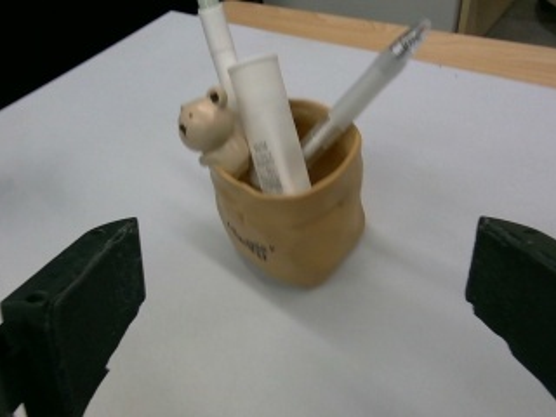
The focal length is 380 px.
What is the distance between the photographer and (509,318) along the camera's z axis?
8.0 cm

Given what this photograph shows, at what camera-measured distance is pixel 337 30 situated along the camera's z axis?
0.453m

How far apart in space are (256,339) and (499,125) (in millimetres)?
224

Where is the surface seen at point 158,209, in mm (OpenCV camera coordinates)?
(-89, 1, 279)

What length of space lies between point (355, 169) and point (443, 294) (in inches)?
3.38

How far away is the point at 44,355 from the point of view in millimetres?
59

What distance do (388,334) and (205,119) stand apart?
136mm

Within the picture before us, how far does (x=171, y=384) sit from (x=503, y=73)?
1.201ft

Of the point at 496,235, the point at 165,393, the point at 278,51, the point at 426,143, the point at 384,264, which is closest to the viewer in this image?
the point at 496,235

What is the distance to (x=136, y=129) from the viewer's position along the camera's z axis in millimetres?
358

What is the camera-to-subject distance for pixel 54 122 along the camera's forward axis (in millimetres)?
400

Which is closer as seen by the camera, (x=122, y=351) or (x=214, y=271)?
(x=122, y=351)

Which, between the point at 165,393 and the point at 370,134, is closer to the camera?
the point at 165,393

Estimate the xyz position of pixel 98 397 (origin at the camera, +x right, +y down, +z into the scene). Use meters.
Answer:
(-0.094, 0.098, 0.193)

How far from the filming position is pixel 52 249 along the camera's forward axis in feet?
0.895

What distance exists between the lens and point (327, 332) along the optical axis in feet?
0.641

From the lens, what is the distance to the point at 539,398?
0.161 metres
